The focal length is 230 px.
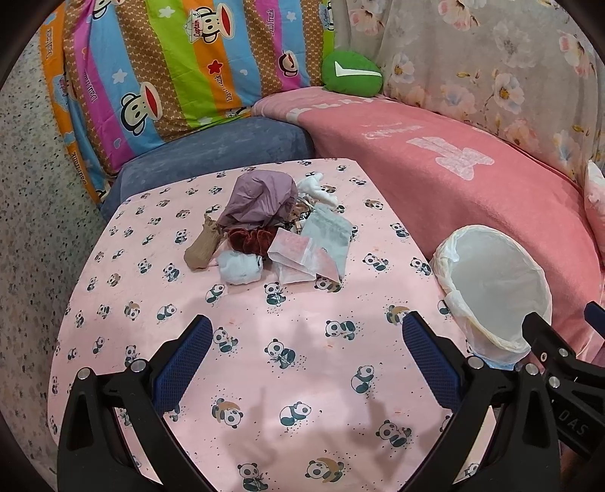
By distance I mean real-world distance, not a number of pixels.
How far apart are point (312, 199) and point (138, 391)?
334mm

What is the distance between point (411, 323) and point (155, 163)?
0.860 meters

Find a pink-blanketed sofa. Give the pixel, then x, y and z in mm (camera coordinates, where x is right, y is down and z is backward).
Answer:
[472, 189], at (350, -124, -393)

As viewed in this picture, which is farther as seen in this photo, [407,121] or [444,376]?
[407,121]

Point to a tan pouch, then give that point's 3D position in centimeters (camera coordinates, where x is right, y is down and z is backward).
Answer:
[202, 246], at (-15.7, -0.3, -32.1)

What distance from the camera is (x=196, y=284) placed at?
11.96 inches

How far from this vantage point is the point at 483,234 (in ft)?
1.145

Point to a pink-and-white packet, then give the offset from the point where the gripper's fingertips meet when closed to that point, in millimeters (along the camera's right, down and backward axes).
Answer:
[299,256], offset (-10, -26, -134)

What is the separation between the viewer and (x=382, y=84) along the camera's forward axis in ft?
3.394

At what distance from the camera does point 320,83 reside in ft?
3.578

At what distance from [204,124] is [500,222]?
1120 millimetres

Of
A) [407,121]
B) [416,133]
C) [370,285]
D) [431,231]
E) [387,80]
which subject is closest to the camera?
[370,285]

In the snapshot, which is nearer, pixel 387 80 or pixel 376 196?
pixel 376 196

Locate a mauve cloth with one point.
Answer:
[260, 197]

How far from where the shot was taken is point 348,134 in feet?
2.031

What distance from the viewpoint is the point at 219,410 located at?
0.613 feet

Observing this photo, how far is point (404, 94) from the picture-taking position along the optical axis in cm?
97.1

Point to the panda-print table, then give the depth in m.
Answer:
[265,363], 0.228 m

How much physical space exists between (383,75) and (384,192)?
0.939 meters

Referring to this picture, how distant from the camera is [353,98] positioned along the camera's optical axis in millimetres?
928

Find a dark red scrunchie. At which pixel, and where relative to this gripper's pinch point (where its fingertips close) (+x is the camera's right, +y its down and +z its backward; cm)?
(248, 239), offset (-7.1, -4.5, -14.5)

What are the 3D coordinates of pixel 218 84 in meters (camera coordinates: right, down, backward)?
(-0.385, -0.704, -0.769)

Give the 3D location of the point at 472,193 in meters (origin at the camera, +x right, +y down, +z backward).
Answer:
(0.345, -0.115, -0.391)
